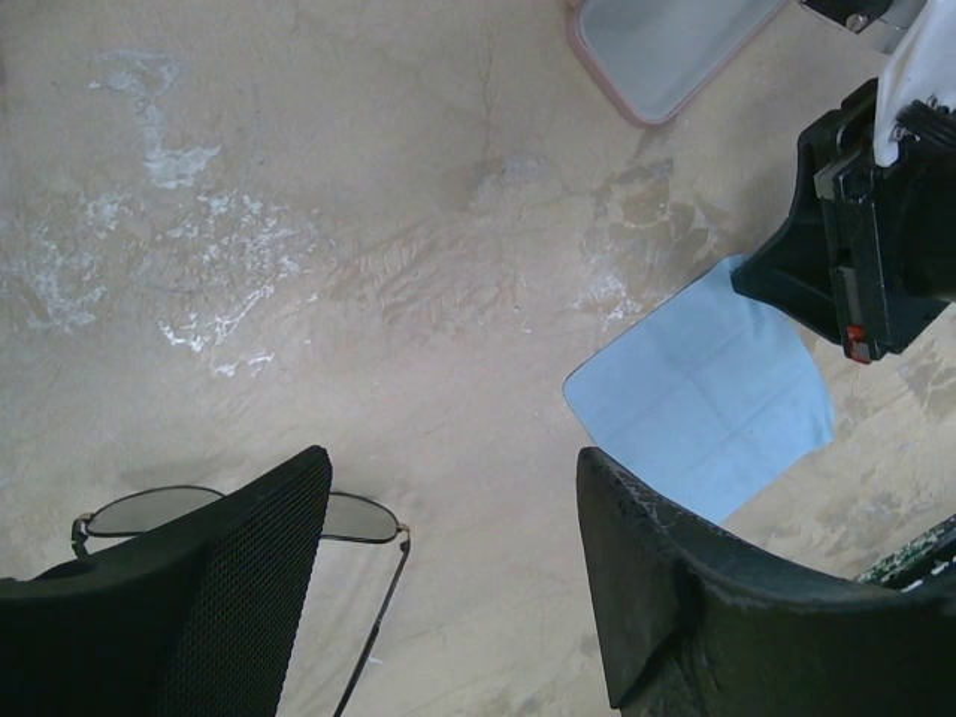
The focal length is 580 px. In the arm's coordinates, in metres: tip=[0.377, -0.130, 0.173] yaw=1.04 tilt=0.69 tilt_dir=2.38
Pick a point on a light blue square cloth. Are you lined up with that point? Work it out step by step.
Light blue square cloth: at (708, 399)
Going straight down, the gripper lands at: (410, 362)
Gap right in the picture ~ 0.173 m
Gap up in the picture ~ -0.028 m
Picture right, in the arm's axes = (cos(yaw), sin(yaw)) = (cos(1.04), sin(1.04)) = (0.506, 0.862)
Picture up, in the arm's axes = (-sin(yaw), cos(yaw)) = (-0.862, 0.506)
Move = gap right * picture right + gap up * picture up = 0.173 * (0.506, 0.862) + (-0.028) * (-0.862, 0.506) = (0.112, 0.135) m
Goal = tip + move = (0.377, -0.130) + (0.112, 0.135) = (0.489, 0.005) m
Distance to move = sqrt(0.112**2 + 0.135**2) = 0.175 m
Lined up (within 0.02 m)? 0.175 >= 0.02, so no
